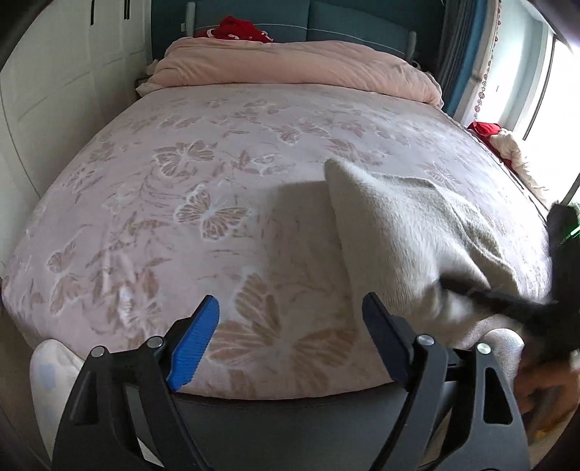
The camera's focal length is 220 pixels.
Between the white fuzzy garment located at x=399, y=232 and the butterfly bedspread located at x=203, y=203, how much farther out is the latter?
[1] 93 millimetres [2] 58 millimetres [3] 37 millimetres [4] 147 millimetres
1
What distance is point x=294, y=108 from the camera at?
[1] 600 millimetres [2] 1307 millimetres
1
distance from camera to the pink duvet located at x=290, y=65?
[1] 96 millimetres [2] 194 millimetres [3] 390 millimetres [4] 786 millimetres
4
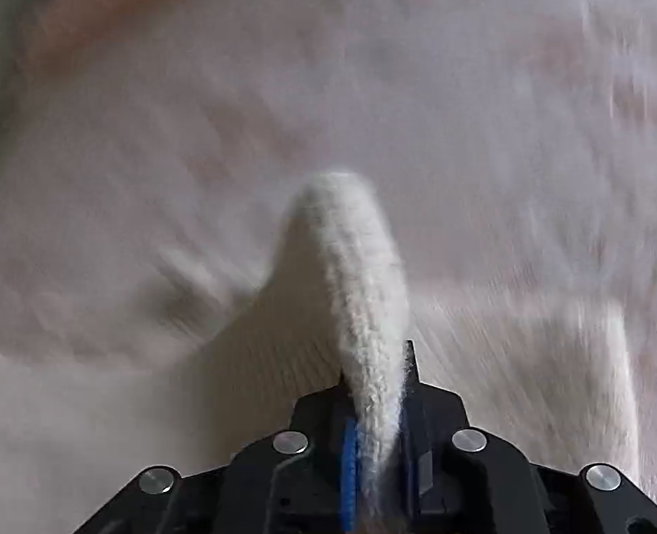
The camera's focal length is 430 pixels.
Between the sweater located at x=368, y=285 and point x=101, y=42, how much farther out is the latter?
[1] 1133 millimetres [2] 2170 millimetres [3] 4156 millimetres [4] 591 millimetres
4
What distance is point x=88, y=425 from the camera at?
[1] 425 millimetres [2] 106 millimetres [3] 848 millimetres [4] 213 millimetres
4
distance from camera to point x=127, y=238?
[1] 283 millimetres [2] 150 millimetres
1
